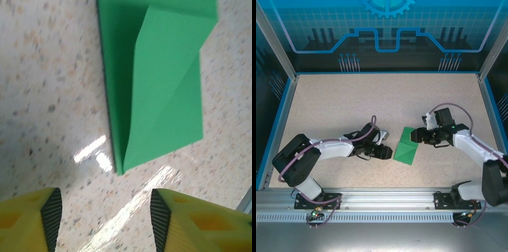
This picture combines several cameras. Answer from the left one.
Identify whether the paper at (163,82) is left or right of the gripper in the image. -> right
